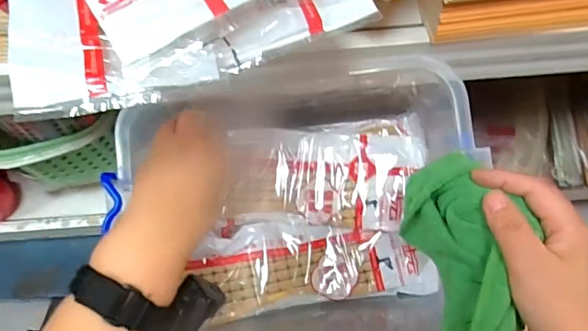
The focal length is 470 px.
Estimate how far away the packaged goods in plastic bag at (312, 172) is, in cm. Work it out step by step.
Endpoints: (233, 149), (426, 159)
Physical size ≈ 20.8 cm
Size in pixels = √((426 - 233)² + (159 - 149)²) = 193 px
Distance = focal length × physical size / size in pixels = 470 × 20.8 / 193 = 50.7 cm
